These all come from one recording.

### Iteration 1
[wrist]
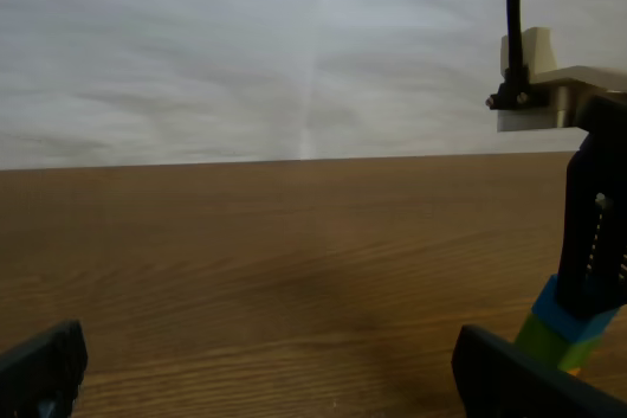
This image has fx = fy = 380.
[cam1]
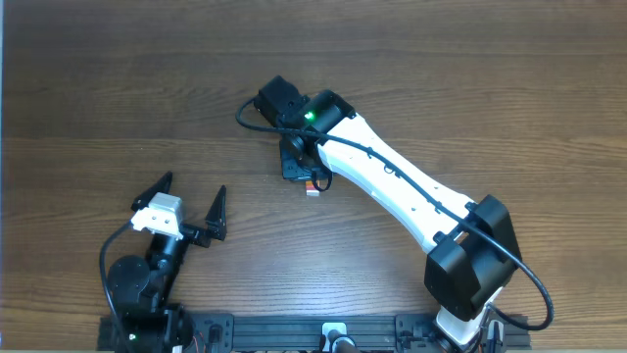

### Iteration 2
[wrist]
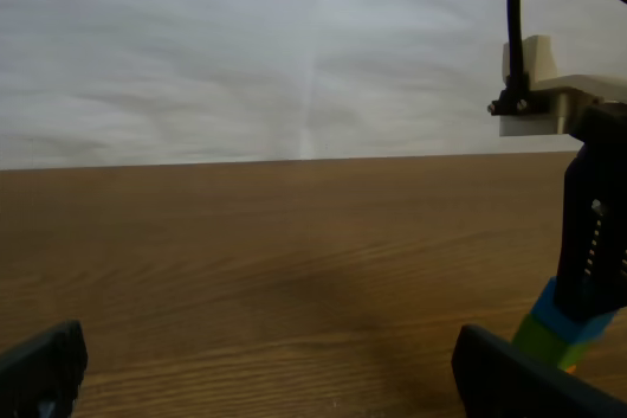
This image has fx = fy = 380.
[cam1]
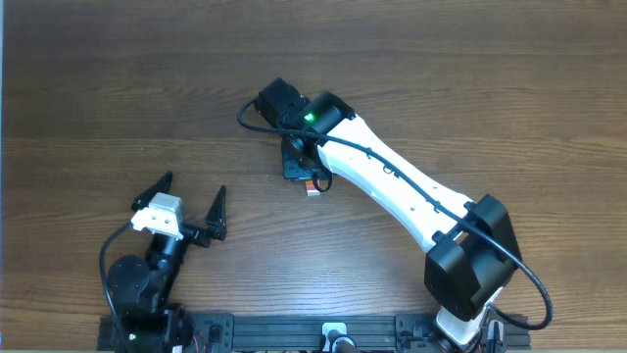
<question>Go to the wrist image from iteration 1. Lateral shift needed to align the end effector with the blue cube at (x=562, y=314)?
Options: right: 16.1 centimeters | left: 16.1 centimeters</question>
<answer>right: 16.1 centimeters</answer>
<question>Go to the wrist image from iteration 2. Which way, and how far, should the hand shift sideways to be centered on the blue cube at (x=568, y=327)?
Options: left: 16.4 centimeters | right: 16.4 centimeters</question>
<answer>right: 16.4 centimeters</answer>
